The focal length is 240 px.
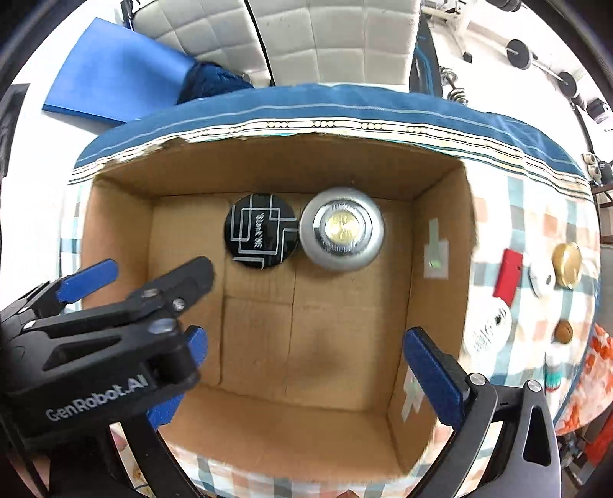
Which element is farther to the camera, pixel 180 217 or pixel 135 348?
pixel 180 217

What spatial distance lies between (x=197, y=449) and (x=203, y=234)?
0.689 feet

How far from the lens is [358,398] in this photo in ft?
0.69

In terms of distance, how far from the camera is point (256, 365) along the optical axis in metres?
0.22

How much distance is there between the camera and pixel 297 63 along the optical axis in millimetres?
466

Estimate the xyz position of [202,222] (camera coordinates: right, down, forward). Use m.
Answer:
(-0.107, -0.040, 0.231)

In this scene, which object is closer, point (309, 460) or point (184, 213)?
point (309, 460)

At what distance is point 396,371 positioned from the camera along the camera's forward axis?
0.20 meters

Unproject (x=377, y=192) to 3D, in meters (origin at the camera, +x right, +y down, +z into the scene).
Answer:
(0.065, -0.060, 0.195)

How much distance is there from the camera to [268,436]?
0.555 ft

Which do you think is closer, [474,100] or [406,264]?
[406,264]

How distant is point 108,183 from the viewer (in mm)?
175

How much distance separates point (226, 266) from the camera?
0.23 metres

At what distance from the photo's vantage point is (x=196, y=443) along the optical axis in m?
0.14

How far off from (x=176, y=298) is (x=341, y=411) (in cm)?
21.9

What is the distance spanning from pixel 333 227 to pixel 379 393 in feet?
0.58

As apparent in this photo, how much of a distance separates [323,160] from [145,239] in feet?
0.74
